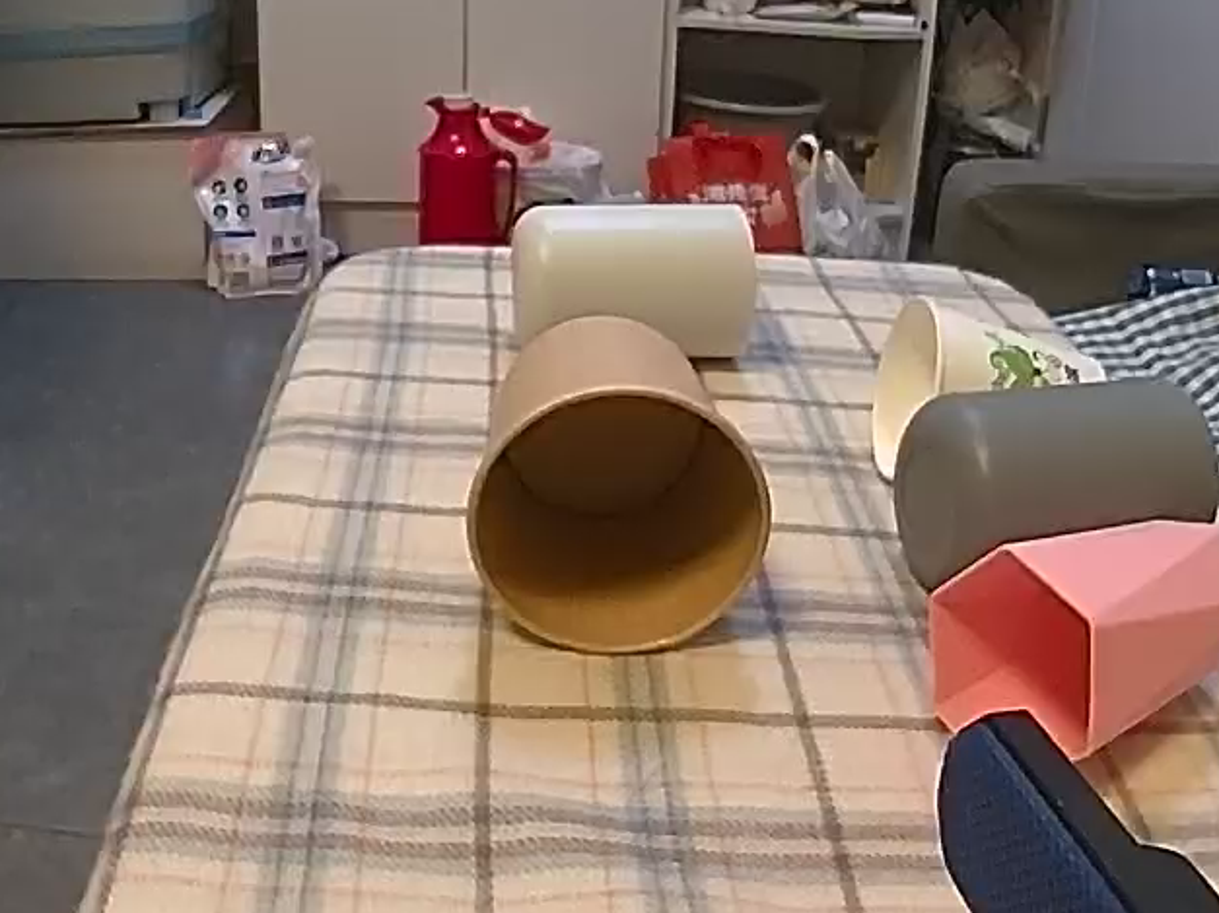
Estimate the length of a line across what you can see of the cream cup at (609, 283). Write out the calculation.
True size ≈ 10.9 cm
Edges: (512, 283), (759, 283)
Size in the image = 759 − 512 = 247 px
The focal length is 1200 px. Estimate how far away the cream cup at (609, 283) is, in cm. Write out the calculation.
Depth = focal length × true size / size in the image = 1200 × 10.9 / 247 = 53.0 cm
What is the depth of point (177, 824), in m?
0.288
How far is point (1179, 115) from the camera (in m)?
1.618
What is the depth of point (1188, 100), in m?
1.590
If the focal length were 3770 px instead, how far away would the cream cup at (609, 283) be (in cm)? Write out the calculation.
Depth = focal length × true size / size in the image = 3770 × 10.9 / 247 = 166.4 cm
